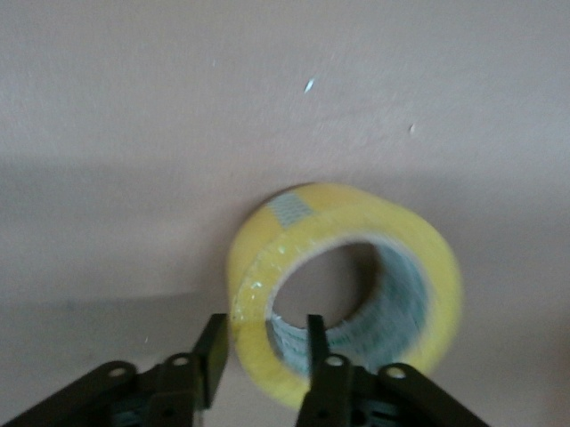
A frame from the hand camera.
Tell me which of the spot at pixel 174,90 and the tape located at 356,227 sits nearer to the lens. The tape located at 356,227
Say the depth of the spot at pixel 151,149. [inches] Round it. 7in
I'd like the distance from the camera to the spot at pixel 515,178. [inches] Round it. 9in
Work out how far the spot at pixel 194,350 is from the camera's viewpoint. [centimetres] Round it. 13cm
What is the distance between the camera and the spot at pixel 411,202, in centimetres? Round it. 20cm
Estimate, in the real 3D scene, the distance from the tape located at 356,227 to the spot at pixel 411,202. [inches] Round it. 3in
